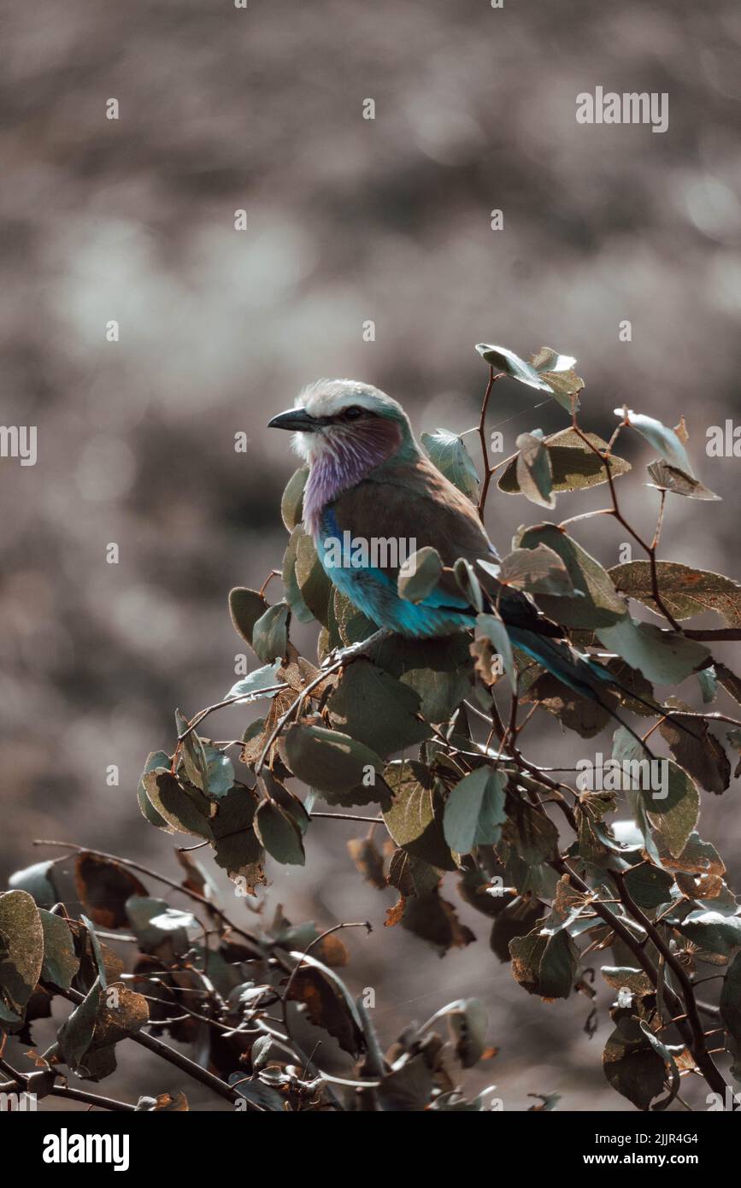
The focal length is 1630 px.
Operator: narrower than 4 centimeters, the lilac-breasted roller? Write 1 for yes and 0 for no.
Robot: 0
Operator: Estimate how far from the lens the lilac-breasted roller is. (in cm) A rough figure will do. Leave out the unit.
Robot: 85
